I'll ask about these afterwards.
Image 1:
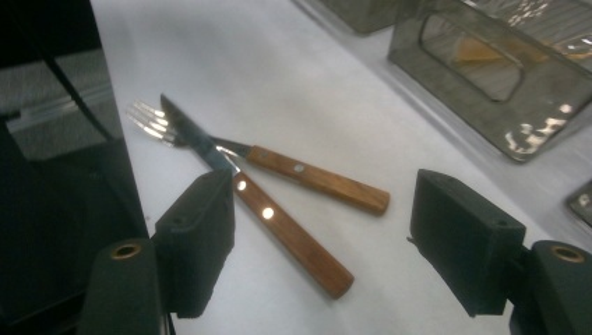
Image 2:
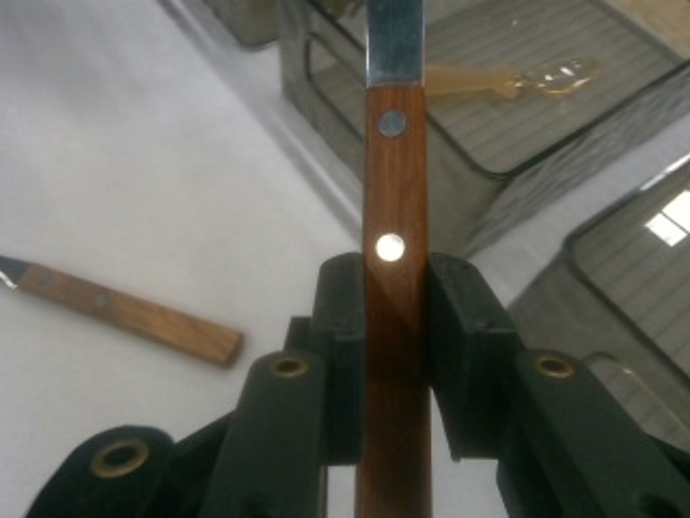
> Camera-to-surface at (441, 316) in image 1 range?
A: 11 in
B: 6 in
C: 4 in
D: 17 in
B
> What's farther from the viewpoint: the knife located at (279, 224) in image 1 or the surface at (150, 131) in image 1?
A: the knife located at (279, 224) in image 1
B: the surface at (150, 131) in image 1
B
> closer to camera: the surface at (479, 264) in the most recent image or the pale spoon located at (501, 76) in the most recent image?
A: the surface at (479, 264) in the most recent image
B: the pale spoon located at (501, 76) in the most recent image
A
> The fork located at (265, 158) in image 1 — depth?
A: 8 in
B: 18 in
A
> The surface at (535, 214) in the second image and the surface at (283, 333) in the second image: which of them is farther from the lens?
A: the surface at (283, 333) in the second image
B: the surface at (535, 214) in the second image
B
